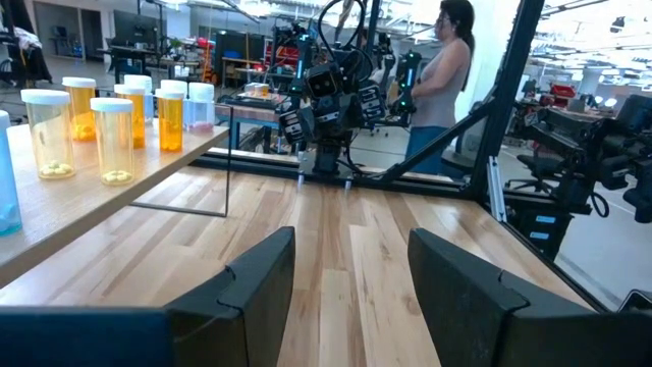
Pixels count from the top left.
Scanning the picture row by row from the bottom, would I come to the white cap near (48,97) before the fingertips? No.
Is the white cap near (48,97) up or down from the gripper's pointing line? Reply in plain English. It's up.
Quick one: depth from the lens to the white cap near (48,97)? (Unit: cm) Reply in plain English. Looks like 22.3 centimeters.
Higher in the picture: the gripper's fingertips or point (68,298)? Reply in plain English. The gripper's fingertips are higher in the picture.
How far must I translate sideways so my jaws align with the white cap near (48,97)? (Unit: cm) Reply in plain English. Roughly 20.1 centimeters left.
